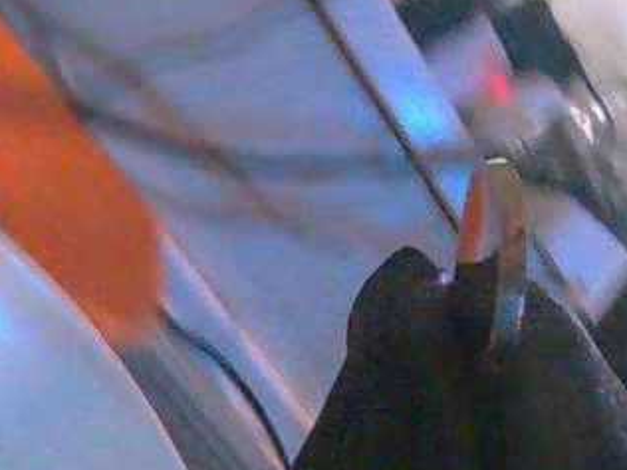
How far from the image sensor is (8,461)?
0.195 m

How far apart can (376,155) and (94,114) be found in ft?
0.564

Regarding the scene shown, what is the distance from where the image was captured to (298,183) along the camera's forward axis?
517 millimetres

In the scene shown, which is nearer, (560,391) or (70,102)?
(560,391)

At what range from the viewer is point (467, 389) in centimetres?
7.2

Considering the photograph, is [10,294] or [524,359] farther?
[10,294]

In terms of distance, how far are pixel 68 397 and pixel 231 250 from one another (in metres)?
0.328

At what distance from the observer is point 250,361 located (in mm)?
549

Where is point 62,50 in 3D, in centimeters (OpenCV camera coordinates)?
(-14.1, -10.4, 46.6)

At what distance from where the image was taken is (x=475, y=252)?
82 mm

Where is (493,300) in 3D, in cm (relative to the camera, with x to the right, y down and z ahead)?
(1.7, 0.6, 7.6)

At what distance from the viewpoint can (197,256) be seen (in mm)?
529

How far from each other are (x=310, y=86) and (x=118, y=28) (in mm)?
117

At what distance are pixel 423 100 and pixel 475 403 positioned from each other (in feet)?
1.447

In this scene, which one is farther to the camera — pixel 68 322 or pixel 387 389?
pixel 68 322

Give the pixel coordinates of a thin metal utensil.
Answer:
(499,236)

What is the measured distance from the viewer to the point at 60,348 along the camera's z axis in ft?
0.667

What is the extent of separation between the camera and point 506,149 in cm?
51.4
